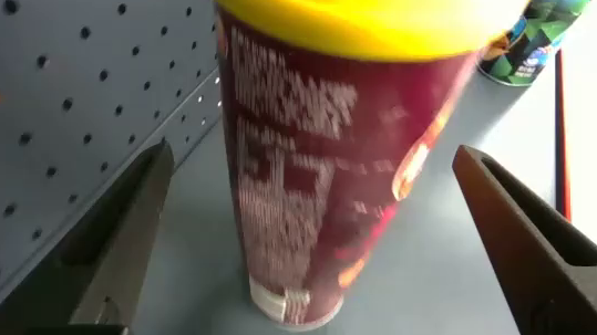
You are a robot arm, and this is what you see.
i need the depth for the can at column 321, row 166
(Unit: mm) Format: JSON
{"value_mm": 102}
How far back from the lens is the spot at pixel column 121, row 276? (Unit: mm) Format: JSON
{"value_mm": 82}
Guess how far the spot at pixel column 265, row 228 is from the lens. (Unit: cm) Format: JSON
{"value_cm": 13.7}
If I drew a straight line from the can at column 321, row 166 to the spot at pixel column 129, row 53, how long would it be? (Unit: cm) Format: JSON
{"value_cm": 16.3}
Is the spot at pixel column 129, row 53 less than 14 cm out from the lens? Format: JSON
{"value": false}
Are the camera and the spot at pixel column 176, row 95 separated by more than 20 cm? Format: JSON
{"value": true}
